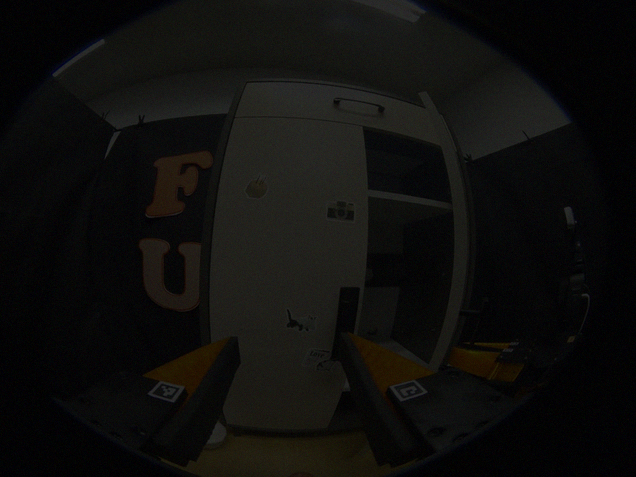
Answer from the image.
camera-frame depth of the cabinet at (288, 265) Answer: 32.3 cm
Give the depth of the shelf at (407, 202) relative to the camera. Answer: 41.1 cm
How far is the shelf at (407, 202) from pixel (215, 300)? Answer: 41.9 cm
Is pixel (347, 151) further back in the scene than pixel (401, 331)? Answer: No
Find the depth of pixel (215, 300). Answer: 29.9 cm
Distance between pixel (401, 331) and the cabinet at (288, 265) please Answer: 50.8 cm
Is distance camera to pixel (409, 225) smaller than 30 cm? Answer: No
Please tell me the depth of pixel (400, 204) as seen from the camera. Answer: 42.6 cm
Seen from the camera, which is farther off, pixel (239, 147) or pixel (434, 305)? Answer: Pixel (434, 305)
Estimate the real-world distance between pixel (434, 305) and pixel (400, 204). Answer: 30.2 cm
